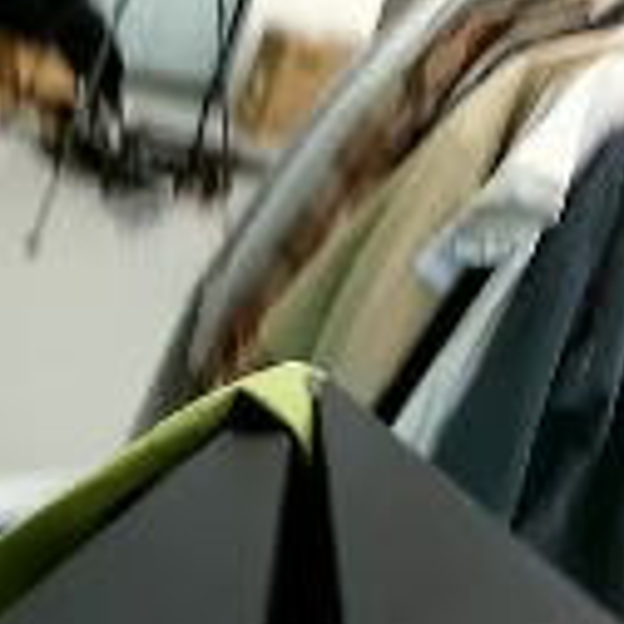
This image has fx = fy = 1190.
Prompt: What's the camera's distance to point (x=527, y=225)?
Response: 1.20 meters

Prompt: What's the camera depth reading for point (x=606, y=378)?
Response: 1.25 meters

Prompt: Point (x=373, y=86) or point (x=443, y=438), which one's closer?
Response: Point (x=443, y=438)

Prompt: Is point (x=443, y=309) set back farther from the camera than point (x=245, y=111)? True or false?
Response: False

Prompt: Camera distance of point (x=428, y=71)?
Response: 1.42 meters

